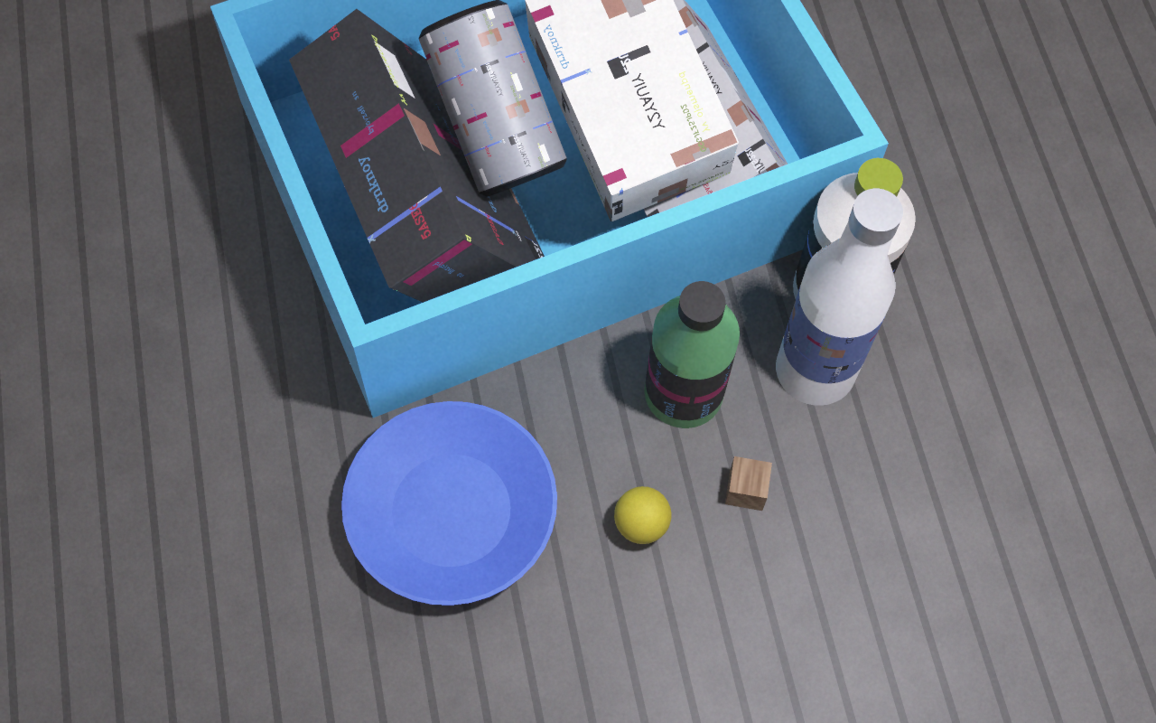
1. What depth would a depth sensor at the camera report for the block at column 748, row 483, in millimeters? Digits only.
1047
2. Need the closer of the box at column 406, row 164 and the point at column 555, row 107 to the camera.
box at column 406, row 164
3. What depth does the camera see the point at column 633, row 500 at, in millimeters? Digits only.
1029
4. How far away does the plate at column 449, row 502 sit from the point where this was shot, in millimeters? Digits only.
1061
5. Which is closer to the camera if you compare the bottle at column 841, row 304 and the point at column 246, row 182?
bottle at column 841, row 304
